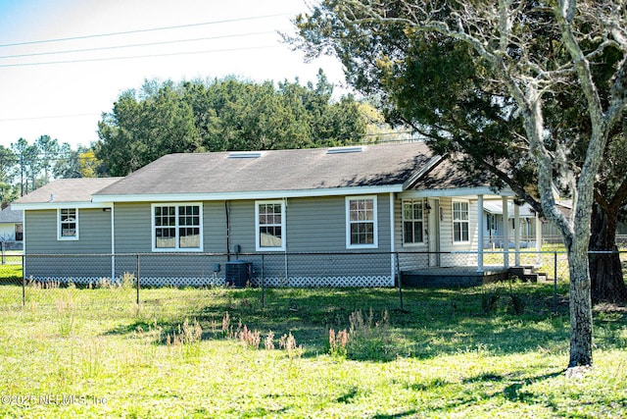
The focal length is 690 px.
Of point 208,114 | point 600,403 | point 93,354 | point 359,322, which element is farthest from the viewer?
point 208,114

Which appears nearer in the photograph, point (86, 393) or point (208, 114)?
point (86, 393)

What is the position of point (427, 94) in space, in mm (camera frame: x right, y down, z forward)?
(2299, -2309, 13828)

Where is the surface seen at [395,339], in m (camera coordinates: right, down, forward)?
(1.33, 2.10, 11.12)

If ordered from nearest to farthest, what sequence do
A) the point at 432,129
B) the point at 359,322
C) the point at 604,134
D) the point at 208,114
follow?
the point at 604,134
the point at 359,322
the point at 432,129
the point at 208,114

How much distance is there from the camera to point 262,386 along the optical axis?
7898mm

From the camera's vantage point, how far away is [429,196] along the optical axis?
2031 centimetres

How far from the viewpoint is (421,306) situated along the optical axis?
15.2 m

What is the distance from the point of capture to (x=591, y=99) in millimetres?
7914

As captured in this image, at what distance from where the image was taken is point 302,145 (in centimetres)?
3647

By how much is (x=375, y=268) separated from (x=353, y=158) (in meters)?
4.60

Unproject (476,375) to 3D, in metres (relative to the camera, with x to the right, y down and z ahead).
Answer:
(1.94, 1.97, 8.16)

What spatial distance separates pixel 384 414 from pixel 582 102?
9.18m

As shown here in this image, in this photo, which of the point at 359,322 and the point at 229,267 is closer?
the point at 359,322

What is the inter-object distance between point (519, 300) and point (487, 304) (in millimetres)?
797

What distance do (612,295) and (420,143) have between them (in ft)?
31.6

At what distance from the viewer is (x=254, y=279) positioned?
2108cm

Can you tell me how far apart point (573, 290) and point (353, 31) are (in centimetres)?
1010

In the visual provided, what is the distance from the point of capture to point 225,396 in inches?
292

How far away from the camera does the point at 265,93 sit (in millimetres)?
43688

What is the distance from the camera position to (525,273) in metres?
21.3

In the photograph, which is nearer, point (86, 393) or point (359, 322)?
point (86, 393)

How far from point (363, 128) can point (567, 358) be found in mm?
32889
